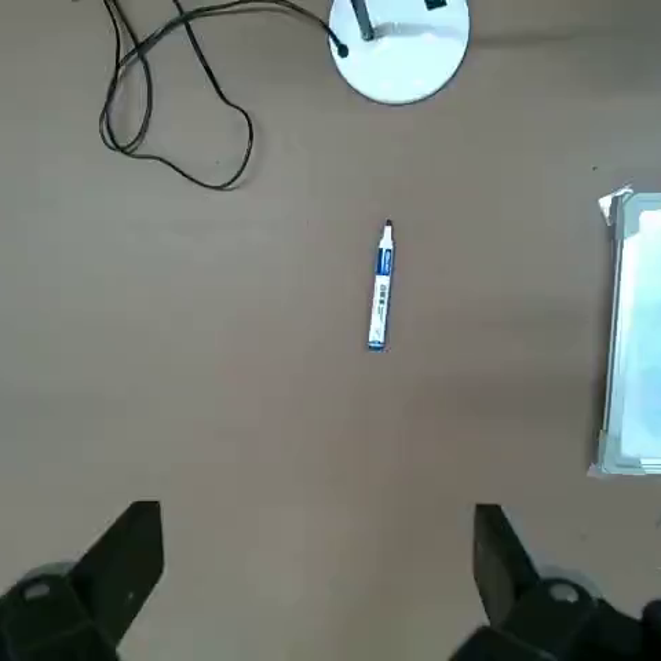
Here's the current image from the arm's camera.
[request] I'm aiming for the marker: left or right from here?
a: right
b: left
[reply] a
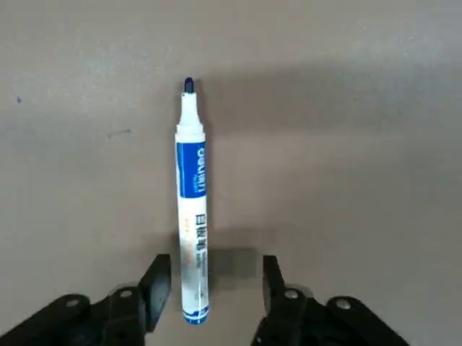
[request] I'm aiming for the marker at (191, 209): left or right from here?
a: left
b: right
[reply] a
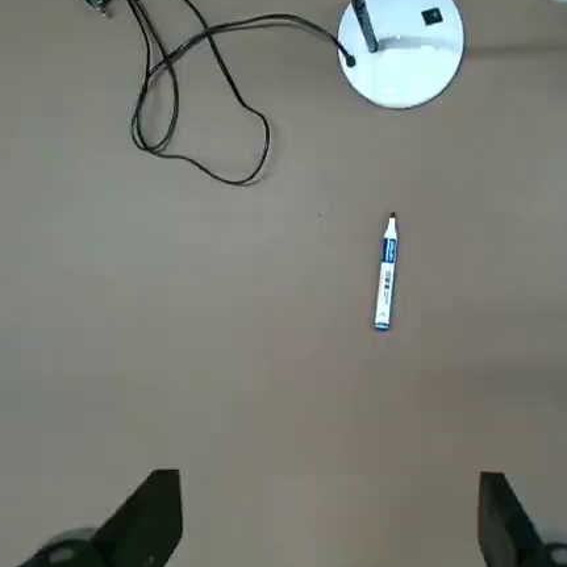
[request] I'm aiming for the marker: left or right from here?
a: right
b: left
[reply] a
